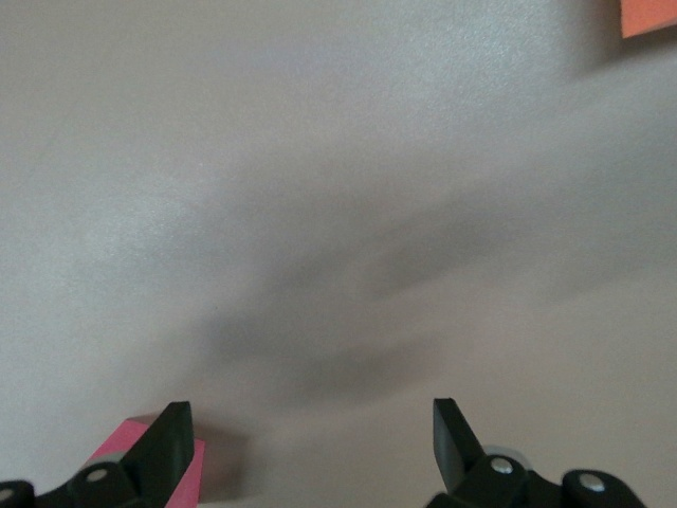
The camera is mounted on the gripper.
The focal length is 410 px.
Distance from the red block at (x=188, y=487) to the spot at (x=482, y=277)? Answer in a sentence. Answer: The 3D distance between the spot at (x=482, y=277) and the red block at (x=188, y=487) comes to 229 mm.
camera to the spot at (x=641, y=164) distance pls
Answer in a sentence. Answer: From the lens, the spot at (x=641, y=164) is about 198 mm away.
Where along the depth axis is the spot at (x=482, y=277), counting from the camera? Answer in a sentence. Answer: From the look of it, the spot at (x=482, y=277) is 225 mm from the camera.
I want to know how far the spot at (x=438, y=227) is from the camera. Answer in a sentence. Answer: In camera coordinates, the spot at (x=438, y=227) has a depth of 219 mm.
Camera-to-red block at (x=188, y=487) range? Answer in a sentence. Answer: From the lens, the red block at (x=188, y=487) is about 265 mm away.
is the spot at (x=495, y=308) more distant from the lens than the spot at (x=603, y=125) Answer: yes
